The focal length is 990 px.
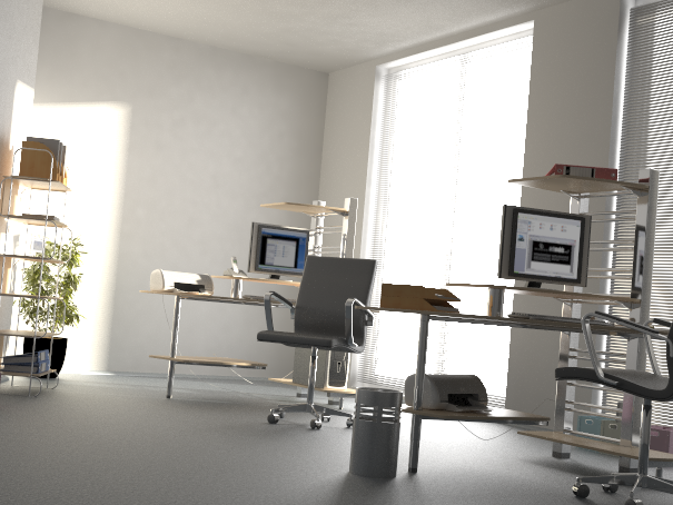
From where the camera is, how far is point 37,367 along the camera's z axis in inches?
249

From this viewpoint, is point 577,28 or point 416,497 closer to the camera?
point 416,497

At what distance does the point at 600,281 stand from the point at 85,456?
12.0 ft

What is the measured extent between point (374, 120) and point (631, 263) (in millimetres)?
3243

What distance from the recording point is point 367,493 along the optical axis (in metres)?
3.83

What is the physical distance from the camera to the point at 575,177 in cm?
497

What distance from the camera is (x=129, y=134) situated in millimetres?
8474

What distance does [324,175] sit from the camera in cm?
945

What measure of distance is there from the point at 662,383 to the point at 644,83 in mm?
2823

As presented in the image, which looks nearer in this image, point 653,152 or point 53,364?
point 653,152

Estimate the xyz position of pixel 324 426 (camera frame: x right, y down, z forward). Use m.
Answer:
(-0.07, 1.05, 5.93)

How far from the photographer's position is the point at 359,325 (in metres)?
6.13

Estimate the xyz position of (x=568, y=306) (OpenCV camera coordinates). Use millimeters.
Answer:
(1283, 298, 5469)

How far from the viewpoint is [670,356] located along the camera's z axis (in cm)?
388

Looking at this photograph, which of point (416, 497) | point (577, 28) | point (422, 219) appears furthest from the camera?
point (422, 219)

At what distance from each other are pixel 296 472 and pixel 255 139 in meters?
5.37

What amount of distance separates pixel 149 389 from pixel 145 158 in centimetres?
224

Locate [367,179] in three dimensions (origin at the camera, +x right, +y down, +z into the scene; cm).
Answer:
(28, -65, 884)

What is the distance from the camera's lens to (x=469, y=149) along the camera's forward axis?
313 inches

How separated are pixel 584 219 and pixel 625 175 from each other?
143 cm

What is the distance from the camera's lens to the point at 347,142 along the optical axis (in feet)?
30.1

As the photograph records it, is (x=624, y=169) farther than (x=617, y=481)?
Yes

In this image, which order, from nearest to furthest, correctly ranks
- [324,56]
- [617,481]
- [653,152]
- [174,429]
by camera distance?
1. [617,481]
2. [174,429]
3. [653,152]
4. [324,56]
